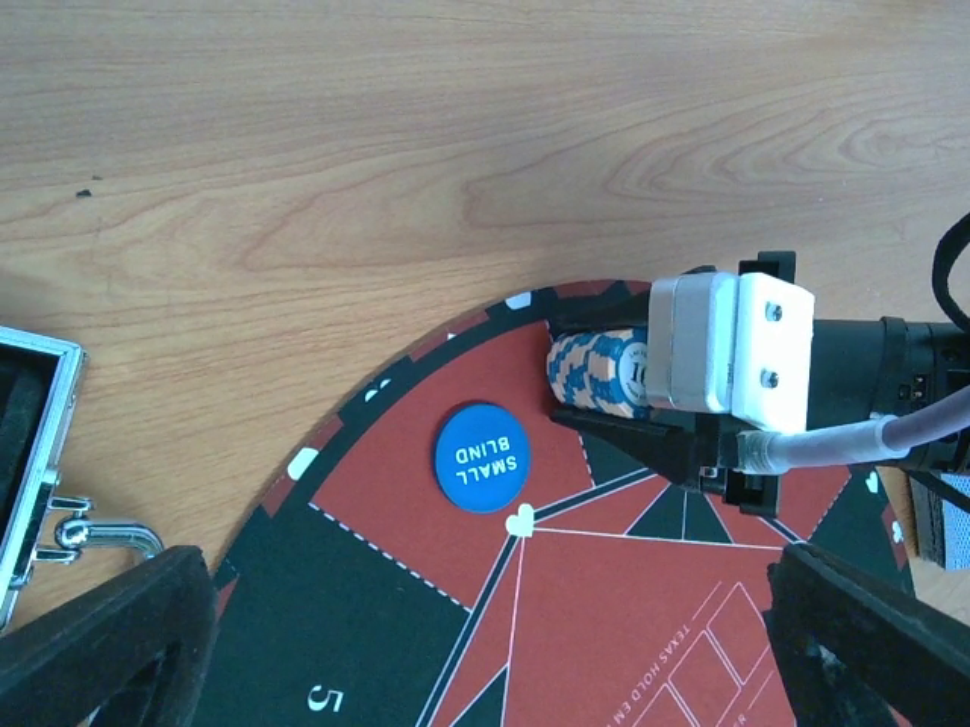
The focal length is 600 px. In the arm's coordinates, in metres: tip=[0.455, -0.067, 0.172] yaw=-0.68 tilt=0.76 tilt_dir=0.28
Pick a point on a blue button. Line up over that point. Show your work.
Blue button: at (482, 458)
Going straight down, the gripper lands at: (298, 513)
Offset right in the image: about 0.079 m
Offset up in the image: about 0.023 m
Image right, in the arm's axes = (cos(yaw), sin(yaw)) = (cos(-0.68), sin(-0.68)) = (0.778, -0.629)
Image up, in the arm's axes = (-sin(yaw), cos(yaw)) = (0.629, 0.778)
Move = offset right * image right + offset up * image up = 0.079 * (0.778, -0.629) + 0.023 * (0.629, 0.778) = (0.076, -0.032) m
New position = tip + move = (0.455, -0.067) + (0.076, -0.032) = (0.531, -0.099) m
Distance to move = sqrt(0.076^2 + (-0.032)^2) = 0.082 m
Lined up before moving (within 0.02 m)? 0.082 >= 0.02, so no
